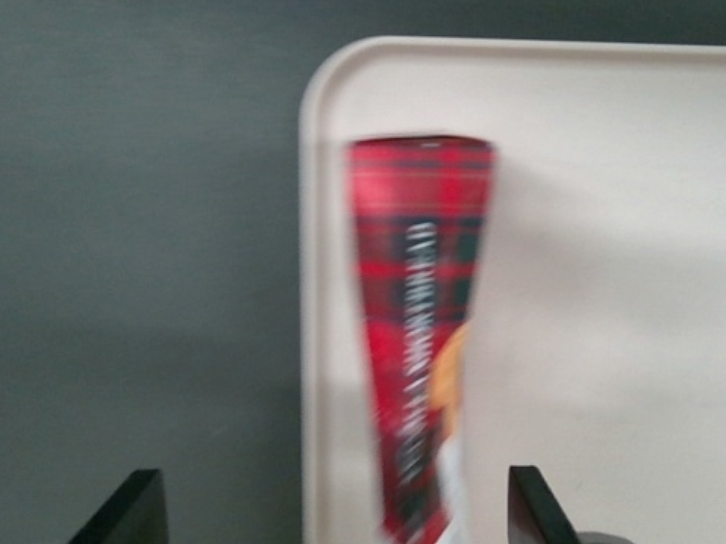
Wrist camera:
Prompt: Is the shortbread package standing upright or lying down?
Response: Lying down

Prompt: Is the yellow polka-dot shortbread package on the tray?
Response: It's on the tray, but it's red tartan.

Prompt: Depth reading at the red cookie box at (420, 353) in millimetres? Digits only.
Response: 167

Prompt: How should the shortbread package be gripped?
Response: Grip it gently by its sides so the packaging isn't crushed and the biscuits don't break.

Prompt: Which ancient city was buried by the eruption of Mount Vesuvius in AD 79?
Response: Pompeii was buried by the eruption, along with nearby Herculaneum.

